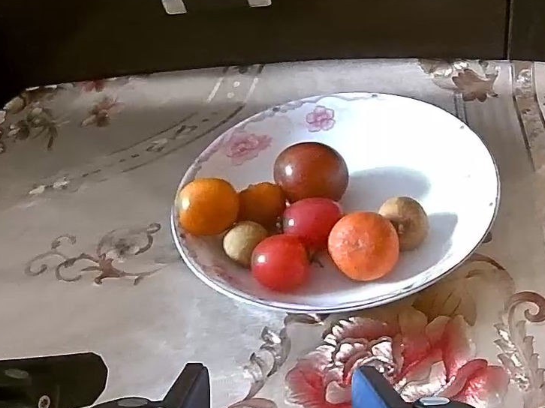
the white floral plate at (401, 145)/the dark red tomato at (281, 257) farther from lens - the white floral plate
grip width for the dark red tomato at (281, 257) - 1.1 in
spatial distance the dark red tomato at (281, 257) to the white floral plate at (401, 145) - 4.9 in
